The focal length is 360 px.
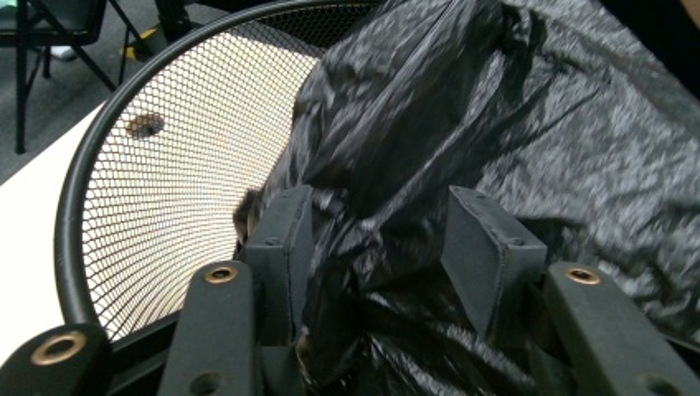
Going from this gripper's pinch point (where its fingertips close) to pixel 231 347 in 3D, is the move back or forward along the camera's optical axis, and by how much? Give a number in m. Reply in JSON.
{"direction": "back", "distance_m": 0.058}

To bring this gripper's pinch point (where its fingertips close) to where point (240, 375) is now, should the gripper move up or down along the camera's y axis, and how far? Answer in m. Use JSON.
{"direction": "down", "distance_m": 0.018}

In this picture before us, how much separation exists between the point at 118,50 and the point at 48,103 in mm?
368

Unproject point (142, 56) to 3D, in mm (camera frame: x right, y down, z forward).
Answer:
(-895, -611, 1545)

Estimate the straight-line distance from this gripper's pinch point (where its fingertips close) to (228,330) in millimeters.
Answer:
64

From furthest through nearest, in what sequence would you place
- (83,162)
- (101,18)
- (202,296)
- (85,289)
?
(101,18) → (83,162) → (85,289) → (202,296)

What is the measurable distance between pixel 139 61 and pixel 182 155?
1.387 metres

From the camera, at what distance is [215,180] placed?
1.486ft

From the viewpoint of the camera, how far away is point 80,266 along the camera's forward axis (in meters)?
0.092

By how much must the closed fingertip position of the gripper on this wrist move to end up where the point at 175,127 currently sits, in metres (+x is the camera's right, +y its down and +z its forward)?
(-0.253, -0.104, 0.389)

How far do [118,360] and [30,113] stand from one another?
1.771 metres

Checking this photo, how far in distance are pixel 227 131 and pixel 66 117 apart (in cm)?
124.3

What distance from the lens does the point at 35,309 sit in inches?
13.69

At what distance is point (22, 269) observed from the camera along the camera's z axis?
369 mm

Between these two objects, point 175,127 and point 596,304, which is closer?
point 596,304

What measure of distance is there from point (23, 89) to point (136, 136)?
0.979 meters

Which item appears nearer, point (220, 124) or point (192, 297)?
point (192, 297)

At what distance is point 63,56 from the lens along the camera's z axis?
4.968ft

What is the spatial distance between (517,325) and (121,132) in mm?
553

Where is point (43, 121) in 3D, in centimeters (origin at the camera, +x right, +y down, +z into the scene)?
(-113.8, -28.4, 132.5)

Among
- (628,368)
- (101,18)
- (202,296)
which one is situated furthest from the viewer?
(101,18)

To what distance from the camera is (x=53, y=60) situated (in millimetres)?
1529

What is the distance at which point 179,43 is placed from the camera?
0.554 feet

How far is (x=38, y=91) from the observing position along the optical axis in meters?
1.415

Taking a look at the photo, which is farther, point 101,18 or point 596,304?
point 101,18

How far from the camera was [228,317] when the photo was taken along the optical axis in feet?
0.198

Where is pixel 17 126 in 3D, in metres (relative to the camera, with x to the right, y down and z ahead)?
(-1.100, -0.236, 1.180)
